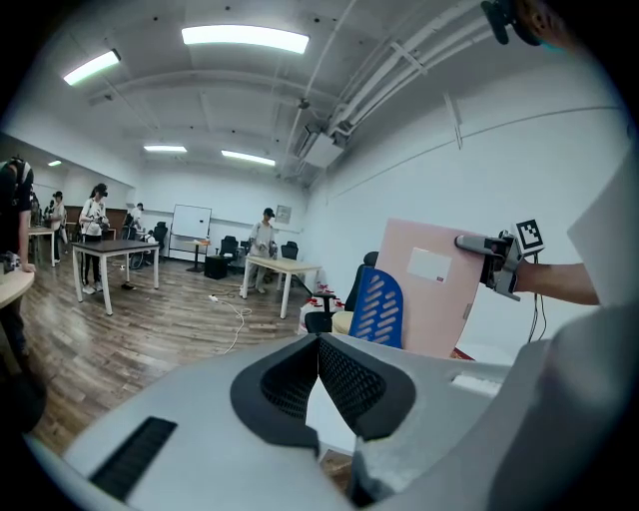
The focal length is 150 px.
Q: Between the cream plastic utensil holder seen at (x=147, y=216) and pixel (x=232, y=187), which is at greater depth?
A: This photo doesn't show any cream plastic utensil holder.
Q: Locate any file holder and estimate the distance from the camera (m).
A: (x=377, y=307), 0.3 meters
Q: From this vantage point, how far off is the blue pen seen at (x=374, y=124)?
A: I can't find the blue pen in this picture.
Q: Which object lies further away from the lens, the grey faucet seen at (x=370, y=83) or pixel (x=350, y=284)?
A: I can't answer that: there isn't a grey faucet in the photo.
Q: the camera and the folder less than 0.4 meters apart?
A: Yes.
